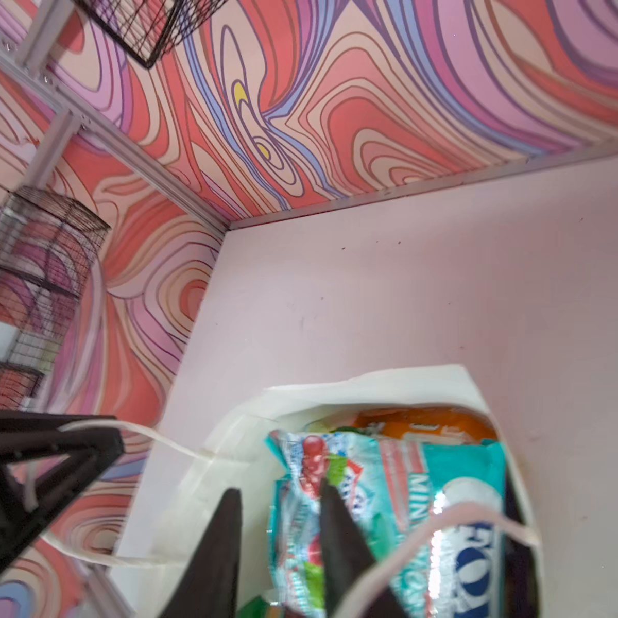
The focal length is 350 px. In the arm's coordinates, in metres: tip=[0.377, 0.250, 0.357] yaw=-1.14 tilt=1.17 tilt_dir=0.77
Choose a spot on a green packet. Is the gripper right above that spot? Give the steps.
Green packet: at (395, 479)
Going straight down, the gripper lands at: (499, 538)
Gap right in the image ≈ -0.013 m
Gap up in the image ≈ 0.024 m
Image right, in the arm's axes = (cos(yaw), sin(yaw)) = (cos(-1.14), sin(-1.14)) = (0.418, -0.909)
Image up, in the arm's axes = (-sin(yaw), cos(yaw)) = (0.909, 0.418)
Move = gap right × image right + gap up × image up = -0.013 × (0.418, -0.909) + 0.024 × (0.909, 0.418) = (0.016, 0.022) m
New position = tip + move = (0.377, 0.250) + (0.016, 0.022) = (0.393, 0.272) m
Distance to move = √(0.016² + 0.022²) = 0.027 m
Lined up (within 0.02 m)? 0.027 ≥ 0.02, so no
